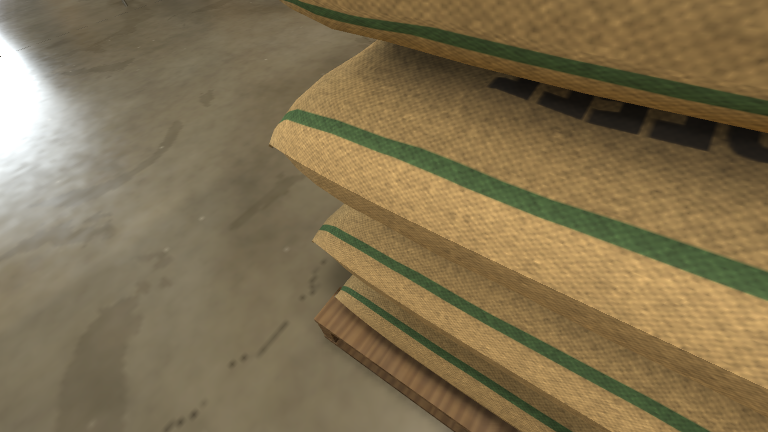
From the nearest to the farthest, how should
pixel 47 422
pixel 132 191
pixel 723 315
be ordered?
pixel 723 315 < pixel 47 422 < pixel 132 191

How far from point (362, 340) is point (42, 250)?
48.98 inches

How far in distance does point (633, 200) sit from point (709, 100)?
0.069 m

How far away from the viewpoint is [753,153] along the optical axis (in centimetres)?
18.5

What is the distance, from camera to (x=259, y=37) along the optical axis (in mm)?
2261

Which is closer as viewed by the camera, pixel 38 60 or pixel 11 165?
pixel 11 165

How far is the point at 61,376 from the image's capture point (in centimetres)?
83.4

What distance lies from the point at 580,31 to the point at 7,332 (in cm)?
148.9

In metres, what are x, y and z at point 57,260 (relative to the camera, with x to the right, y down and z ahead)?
(-1.124, 0.153, 1.087)

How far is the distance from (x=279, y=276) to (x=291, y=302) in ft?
0.339

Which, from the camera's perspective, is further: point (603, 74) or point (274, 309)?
point (274, 309)

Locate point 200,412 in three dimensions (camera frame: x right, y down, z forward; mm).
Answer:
(-440, 471, 756)

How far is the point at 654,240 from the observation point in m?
0.185

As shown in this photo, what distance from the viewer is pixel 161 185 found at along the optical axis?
1300 mm

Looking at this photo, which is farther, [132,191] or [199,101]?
[199,101]

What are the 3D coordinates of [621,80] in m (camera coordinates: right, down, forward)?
(0.110, -0.063, 0.146)

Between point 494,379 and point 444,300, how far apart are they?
209 mm

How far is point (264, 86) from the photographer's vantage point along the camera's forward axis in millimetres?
1783

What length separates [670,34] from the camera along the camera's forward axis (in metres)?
0.116

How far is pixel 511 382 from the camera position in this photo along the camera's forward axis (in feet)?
1.588

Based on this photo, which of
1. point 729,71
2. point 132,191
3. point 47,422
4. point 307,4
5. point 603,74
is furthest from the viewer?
point 132,191

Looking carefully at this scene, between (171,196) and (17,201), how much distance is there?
670 millimetres

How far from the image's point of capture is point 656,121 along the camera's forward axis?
20.8 cm
